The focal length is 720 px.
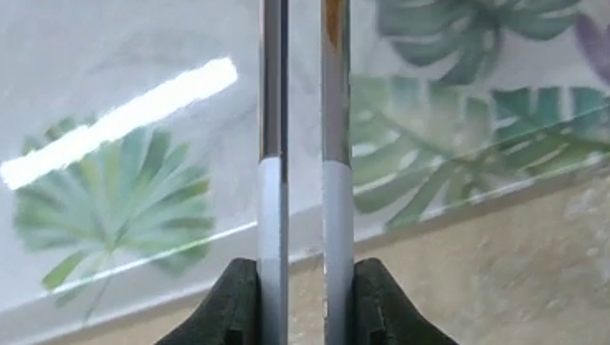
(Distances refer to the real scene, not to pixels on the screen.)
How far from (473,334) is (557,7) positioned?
10.3 cm

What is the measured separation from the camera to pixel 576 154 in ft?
0.631

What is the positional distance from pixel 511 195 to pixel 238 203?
0.276ft

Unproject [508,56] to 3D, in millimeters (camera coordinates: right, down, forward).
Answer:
(58, -33, 204)

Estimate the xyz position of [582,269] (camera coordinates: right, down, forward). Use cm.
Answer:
(8.5, 3.0, 21.5)

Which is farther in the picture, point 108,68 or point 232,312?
point 108,68

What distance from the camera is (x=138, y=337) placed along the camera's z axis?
0.249m

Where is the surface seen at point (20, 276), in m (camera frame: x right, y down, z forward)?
(-0.099, 0.036, 0.247)

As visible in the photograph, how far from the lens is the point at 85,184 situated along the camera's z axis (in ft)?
0.773

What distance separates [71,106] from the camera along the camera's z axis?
0.758 feet

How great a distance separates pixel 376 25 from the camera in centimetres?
20.8

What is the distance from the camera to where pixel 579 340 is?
0.219 meters

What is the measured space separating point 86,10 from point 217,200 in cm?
7.1

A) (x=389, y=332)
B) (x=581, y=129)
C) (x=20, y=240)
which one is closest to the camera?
(x=389, y=332)

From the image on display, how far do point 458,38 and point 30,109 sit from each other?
137mm

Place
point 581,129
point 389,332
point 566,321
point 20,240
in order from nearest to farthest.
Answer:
point 389,332 < point 581,129 < point 566,321 < point 20,240

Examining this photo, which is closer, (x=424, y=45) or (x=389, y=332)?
(x=389, y=332)

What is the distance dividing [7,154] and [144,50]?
0.061 metres

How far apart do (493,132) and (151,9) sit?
109 millimetres

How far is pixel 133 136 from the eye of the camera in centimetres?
22.9

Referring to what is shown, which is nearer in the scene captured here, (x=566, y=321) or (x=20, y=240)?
(x=566, y=321)

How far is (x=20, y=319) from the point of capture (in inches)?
9.81

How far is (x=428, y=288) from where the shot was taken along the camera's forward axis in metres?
0.226
